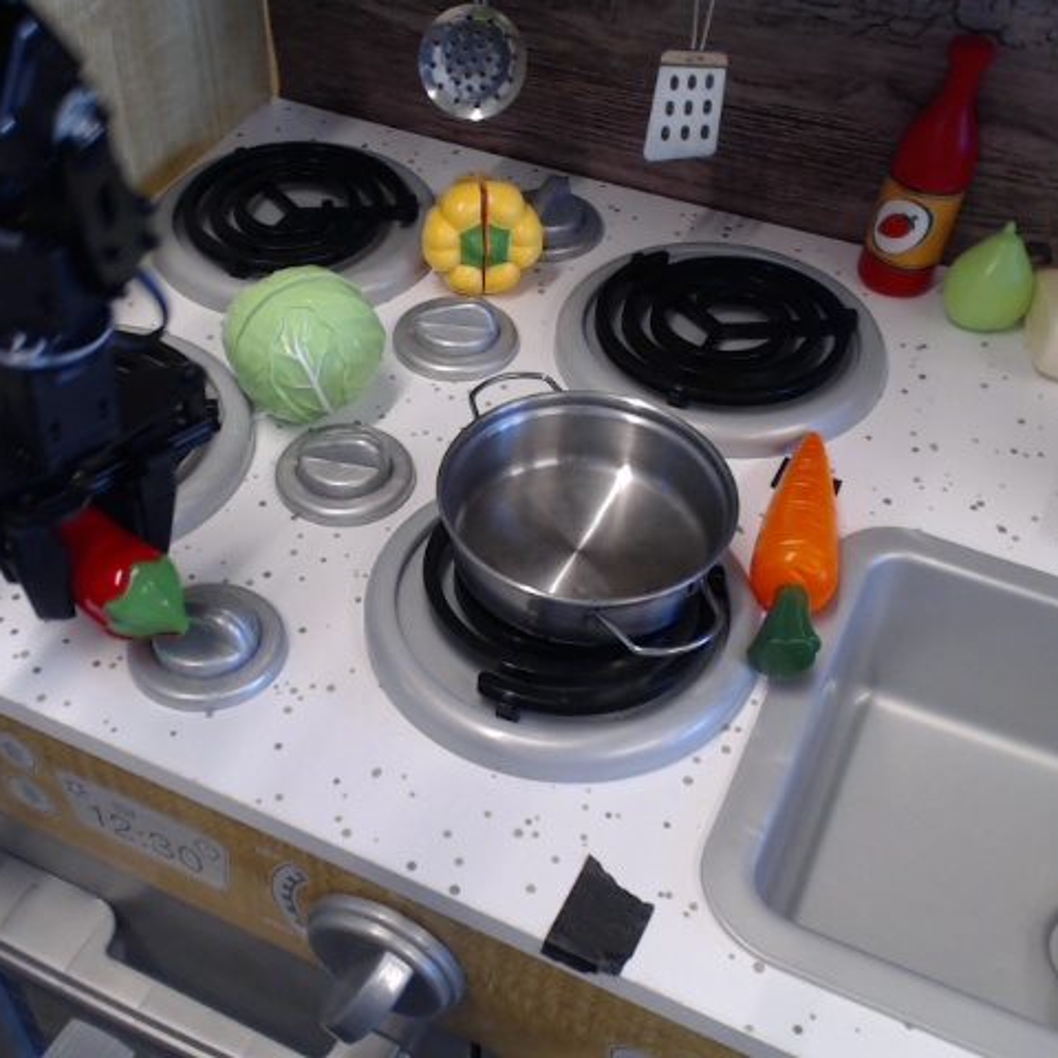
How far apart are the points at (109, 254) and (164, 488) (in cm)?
10.0
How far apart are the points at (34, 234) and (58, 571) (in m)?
0.122
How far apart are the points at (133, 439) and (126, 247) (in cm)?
8.0
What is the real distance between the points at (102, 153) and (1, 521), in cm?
12.1
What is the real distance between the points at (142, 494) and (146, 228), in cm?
9.6
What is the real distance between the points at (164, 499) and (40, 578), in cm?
4.7
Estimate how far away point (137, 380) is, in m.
0.426
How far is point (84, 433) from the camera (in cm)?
40.1
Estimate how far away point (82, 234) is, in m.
0.342
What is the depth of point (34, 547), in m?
0.410
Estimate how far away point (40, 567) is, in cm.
41.7
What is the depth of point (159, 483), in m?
0.435
